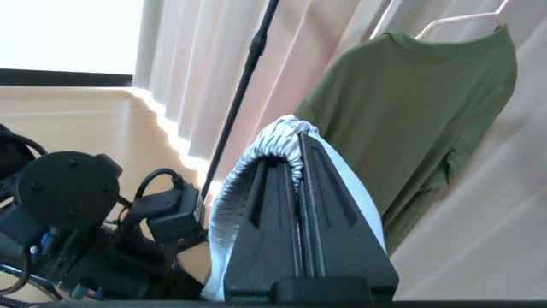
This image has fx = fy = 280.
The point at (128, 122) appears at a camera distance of 137.7 cm.
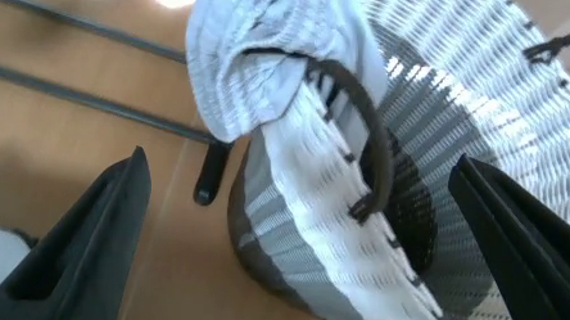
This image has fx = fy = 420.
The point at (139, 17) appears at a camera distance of 81.4 cm.
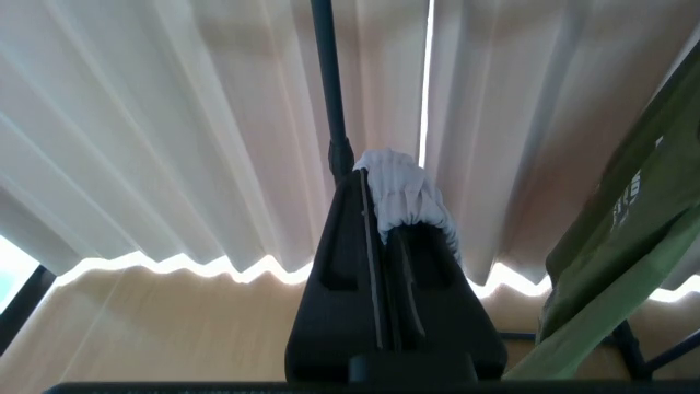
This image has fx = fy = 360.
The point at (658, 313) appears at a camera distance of 104.9 cm.
